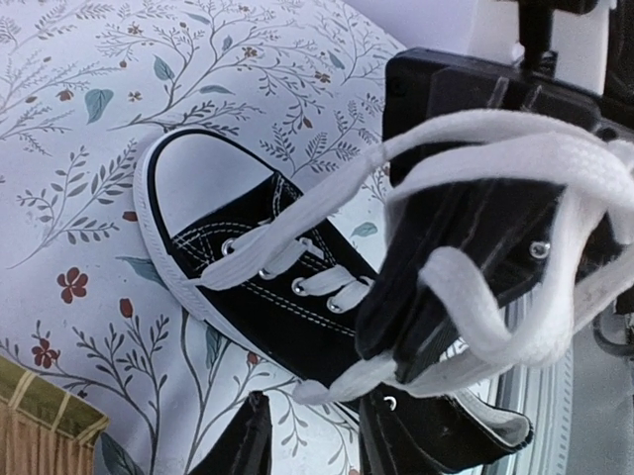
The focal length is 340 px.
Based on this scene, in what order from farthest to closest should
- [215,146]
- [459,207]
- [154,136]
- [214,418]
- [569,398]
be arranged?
[569,398] → [154,136] → [215,146] → [214,418] → [459,207]

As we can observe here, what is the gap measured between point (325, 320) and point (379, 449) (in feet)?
0.273

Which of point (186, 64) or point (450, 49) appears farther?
point (450, 49)

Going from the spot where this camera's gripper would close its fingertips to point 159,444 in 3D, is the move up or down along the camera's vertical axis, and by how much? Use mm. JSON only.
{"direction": "down", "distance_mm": 42}

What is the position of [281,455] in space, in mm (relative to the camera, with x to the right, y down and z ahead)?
(-16, 109, 140)

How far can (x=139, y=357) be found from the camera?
0.132 m

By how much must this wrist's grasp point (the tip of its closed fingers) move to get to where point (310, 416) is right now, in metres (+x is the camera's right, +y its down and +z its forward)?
(-0.002, 0.043, 0.064)

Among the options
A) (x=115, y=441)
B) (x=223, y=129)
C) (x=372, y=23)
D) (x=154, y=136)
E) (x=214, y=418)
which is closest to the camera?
(x=115, y=441)

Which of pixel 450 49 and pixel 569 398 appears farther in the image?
pixel 450 49

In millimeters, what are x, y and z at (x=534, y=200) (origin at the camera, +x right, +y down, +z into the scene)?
(44, -6, 57)

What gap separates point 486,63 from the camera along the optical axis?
9.1 cm

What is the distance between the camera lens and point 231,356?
0.505 feet

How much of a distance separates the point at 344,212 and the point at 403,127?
4.93 inches

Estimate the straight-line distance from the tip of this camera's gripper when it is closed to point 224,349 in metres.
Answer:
0.075

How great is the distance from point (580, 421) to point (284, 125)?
1.501ft

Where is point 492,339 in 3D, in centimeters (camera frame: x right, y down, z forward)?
(2.4, 1.4, 3.9)

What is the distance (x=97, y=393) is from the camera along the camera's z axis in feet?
0.379

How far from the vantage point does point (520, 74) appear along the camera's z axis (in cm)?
8.2

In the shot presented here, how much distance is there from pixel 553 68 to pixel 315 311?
133mm

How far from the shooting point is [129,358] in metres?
0.130

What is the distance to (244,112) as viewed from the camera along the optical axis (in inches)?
9.18

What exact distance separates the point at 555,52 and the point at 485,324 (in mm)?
94

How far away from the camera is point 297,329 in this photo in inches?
5.61

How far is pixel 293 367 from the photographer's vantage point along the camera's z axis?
0.140 metres

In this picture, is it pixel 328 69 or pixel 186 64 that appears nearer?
pixel 186 64

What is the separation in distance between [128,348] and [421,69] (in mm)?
162

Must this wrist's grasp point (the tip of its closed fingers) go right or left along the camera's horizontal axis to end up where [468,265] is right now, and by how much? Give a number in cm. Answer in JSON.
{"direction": "right", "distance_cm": 2.5}
